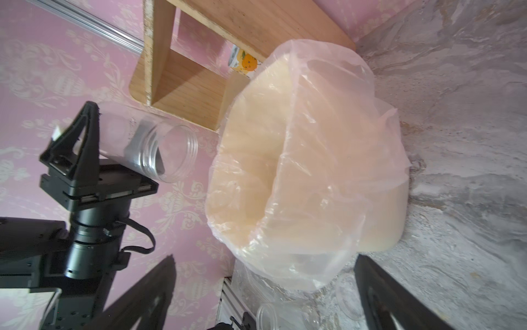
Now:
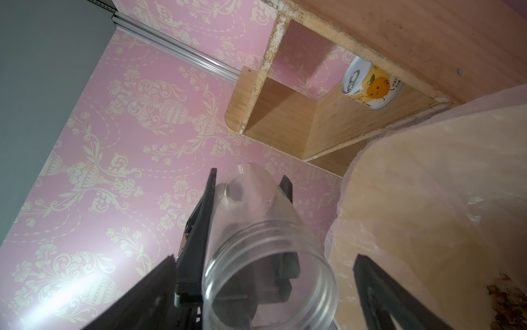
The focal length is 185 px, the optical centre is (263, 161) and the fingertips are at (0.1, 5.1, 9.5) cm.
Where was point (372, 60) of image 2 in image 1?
[224, 36]
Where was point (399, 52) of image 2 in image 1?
[242, 32]
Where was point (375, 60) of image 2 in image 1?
[226, 36]
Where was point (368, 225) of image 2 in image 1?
[237, 157]
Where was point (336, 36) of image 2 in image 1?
[192, 13]
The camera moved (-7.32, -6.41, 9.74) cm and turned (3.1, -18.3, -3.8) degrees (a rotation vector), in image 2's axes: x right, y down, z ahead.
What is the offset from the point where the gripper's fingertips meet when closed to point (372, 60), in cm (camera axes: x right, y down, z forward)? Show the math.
Same point in image 1: (224, 36)
Lens distortion: small
Without the rotation = (224, 36) rotated by (-3.1, 18.3, 3.8) degrees = (292, 51)
Disparity in x = 292 - 372 = -80 px
Pixels from centre = 292 - 263 = 29 px
Depth = (focal length · move right - pixels from centre · move ahead) / disparity = (185 · (-7.32) - 29 · 9.74) / (-80) = (-1354.2 - 282.46) / (-80) = -1636.66 / (-80) = 20.5 cm
Right of the camera ≈ 12.1 cm
Down from the camera ≈ -10.5 cm
From the fingertips = (right, down, depth) - fingertips = (12.1, -10.5, 20.5) - (0.1, 5.1, 9.5) = (12.0, -15.6, 11.0) cm
Is that point where the fingertips would close? no
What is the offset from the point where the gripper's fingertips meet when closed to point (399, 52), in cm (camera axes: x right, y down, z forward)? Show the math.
Same point in image 1: (242, 32)
Lens distortion: small
Without the rotation = (242, 32) rotated by (-3.1, 18.3, 3.8) degrees = (310, 45)
Disparity in x = 310 - 399 = -89 px
Pixels from centre = 310 - 263 = 47 px
Depth = (focal length · move right - pixels from centre · move ahead) / disparity = (185 · (-7.32) - 47 · 9.74) / (-89) = (-1354.2 - 457.78) / (-89) = -1811.98 / (-89) = 20.4 cm
Right of the camera ≈ 15.0 cm
Down from the camera ≈ -11.3 cm
From the fingertips = (right, down, depth) - fingertips = (15.0, -11.3, 20.4) - (0.1, 5.1, 9.5) = (14.9, -16.4, 10.9) cm
Is that point where the fingertips would close? no
